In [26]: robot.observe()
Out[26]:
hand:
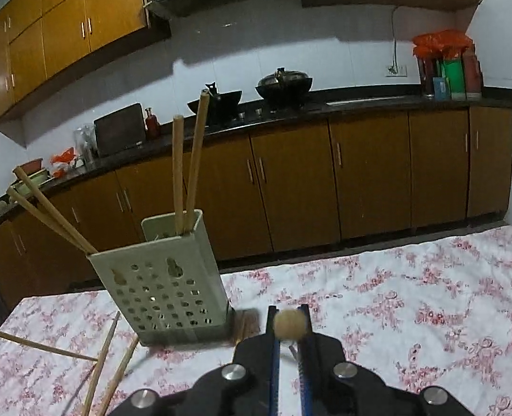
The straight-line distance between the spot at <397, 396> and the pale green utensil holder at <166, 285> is twenty-six centimetres.
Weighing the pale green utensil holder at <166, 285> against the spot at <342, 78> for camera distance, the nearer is the pale green utensil holder at <166, 285>.
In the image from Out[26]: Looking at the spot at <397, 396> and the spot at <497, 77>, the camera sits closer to the spot at <397, 396>.
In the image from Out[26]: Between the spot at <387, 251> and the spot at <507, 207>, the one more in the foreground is the spot at <387, 251>.
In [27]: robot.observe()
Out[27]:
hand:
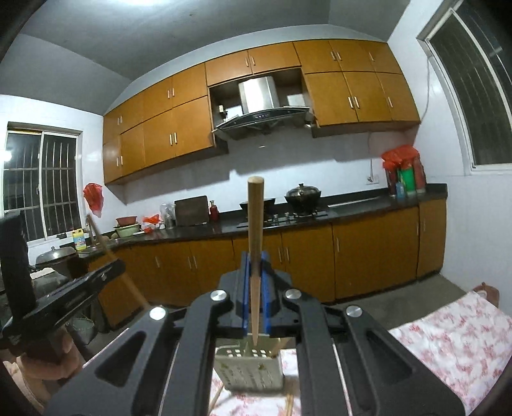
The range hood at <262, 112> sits one hundred forty-four centimetres from the camera.
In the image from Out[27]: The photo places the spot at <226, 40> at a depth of one hundred fifty-three centimetres.
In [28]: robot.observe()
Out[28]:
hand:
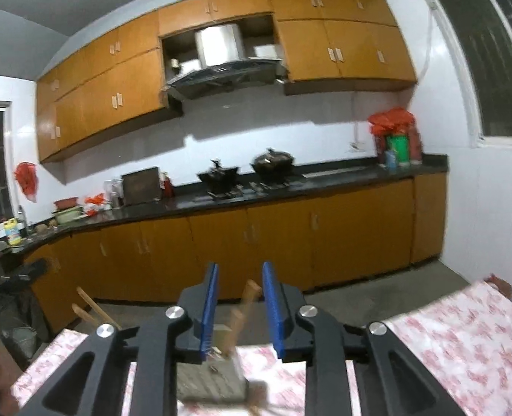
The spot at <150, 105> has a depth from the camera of one hundred forty-five centimetres.
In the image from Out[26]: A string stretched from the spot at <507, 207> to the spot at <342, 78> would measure one hundred thirty-six centimetres.
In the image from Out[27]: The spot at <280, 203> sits one hundred ninety-four centimetres from the camera.
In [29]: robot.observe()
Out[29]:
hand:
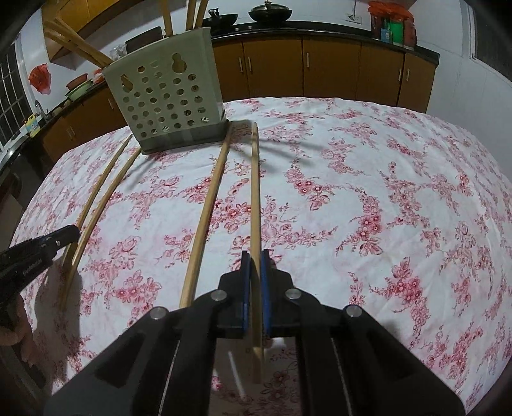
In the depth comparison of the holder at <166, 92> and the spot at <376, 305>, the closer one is the spot at <376, 305>.
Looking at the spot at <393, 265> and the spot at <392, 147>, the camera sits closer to the spot at <393, 265>.
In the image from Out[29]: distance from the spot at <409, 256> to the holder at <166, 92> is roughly twenty-eight centimetres
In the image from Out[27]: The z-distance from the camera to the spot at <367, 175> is one hundred seventy-four centimetres.
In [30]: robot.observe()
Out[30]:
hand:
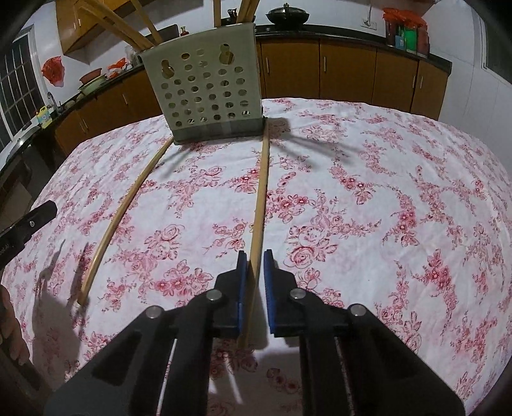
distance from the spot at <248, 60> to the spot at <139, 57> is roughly two hundred nine centimetres
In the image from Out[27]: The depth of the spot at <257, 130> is one hundred seventy-five centimetres.
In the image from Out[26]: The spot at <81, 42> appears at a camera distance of one hundred thirty-eight centimetres.
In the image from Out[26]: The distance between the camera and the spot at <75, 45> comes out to one hundred thirty-nine centimetres.
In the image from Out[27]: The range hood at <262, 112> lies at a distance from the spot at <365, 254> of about one hundred thirty-seven centimetres.
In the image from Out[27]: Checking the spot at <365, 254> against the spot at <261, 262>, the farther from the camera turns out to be the spot at <365, 254>.
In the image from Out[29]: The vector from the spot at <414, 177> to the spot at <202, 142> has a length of twenty-six centimetres.
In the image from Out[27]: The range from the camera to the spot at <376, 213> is one hundred twenty-five centimetres.
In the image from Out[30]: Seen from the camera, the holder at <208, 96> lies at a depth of twenty centimetres.
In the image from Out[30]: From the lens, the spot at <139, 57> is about one hundred twenty-seven centimetres away.
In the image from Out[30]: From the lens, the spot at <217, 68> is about seventeen centimetres away.
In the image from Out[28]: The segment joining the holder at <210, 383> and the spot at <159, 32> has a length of two hundred six centimetres.
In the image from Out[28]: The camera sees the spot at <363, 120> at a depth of one hundred seventy-eight centimetres.
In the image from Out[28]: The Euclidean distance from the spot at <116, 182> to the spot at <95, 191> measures thirty-nine centimetres.
